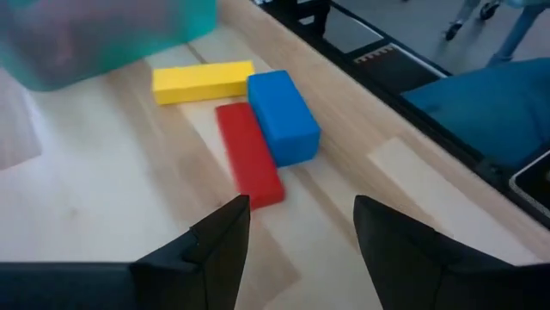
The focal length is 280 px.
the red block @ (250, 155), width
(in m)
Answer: 0.025
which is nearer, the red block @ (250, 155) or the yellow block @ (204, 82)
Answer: red block
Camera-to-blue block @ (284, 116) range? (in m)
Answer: 0.172
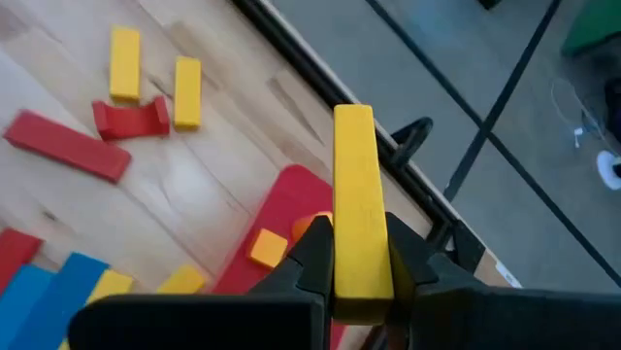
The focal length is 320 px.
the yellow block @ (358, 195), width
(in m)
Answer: 0.015
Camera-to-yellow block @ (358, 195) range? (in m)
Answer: 0.091
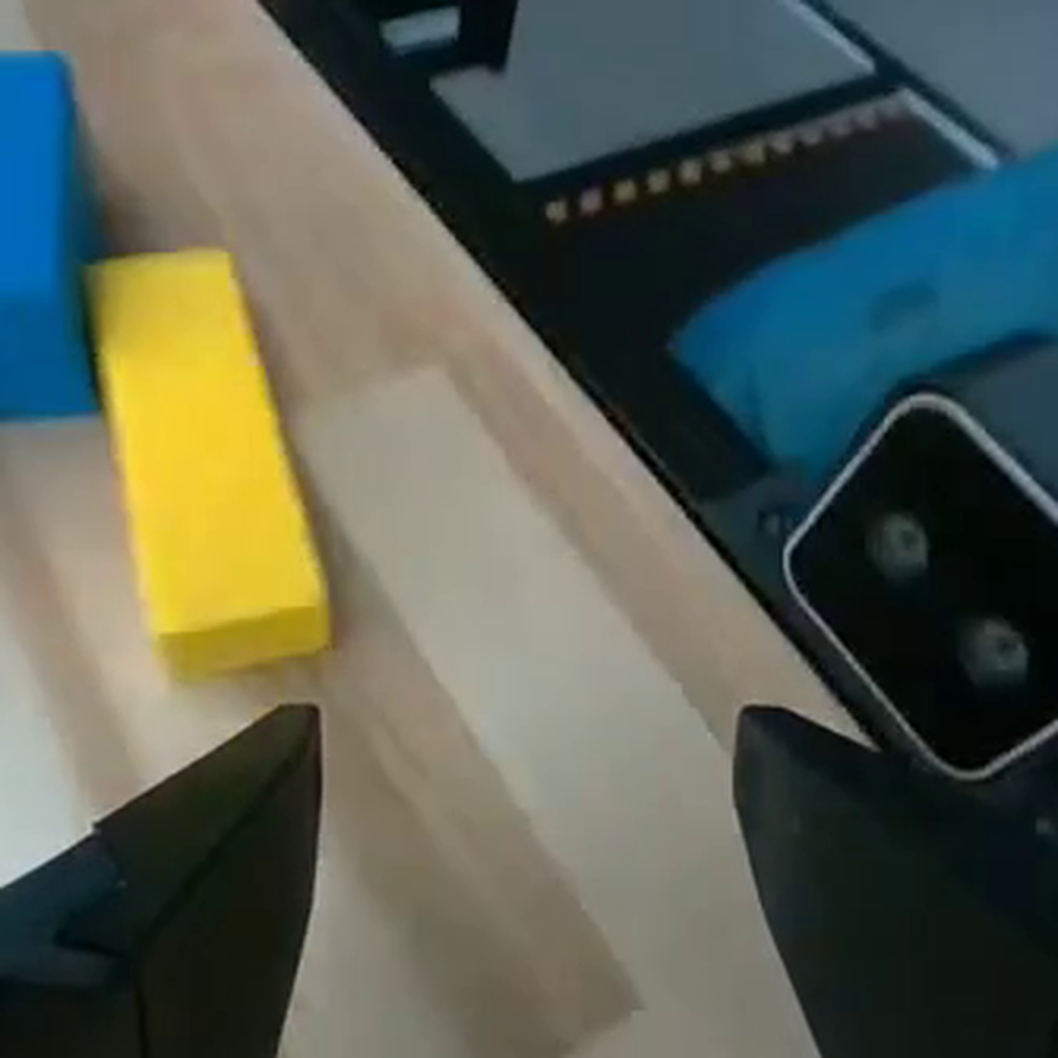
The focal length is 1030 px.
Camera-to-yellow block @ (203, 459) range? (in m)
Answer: 0.154
